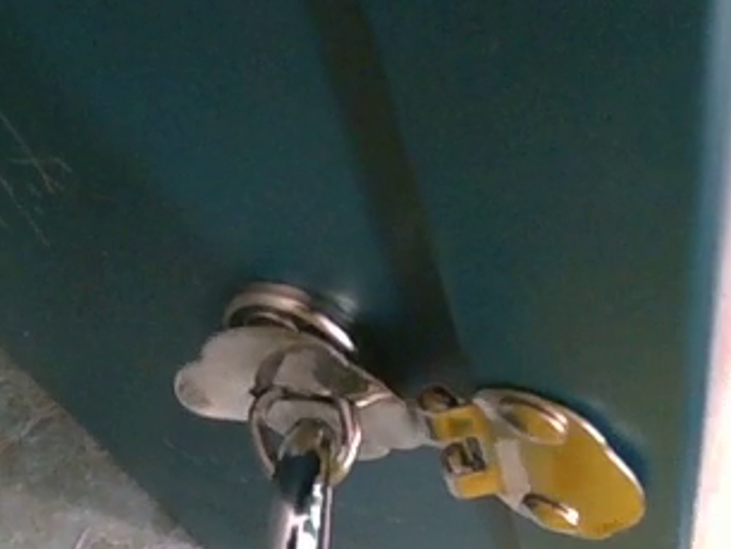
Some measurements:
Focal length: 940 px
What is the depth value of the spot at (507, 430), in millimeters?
74 mm
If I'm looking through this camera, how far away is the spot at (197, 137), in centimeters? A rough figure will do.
6 cm
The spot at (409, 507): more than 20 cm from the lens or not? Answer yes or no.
no
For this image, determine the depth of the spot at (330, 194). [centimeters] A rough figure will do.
6 cm
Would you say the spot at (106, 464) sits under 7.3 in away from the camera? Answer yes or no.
yes
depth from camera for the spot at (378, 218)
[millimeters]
62 mm
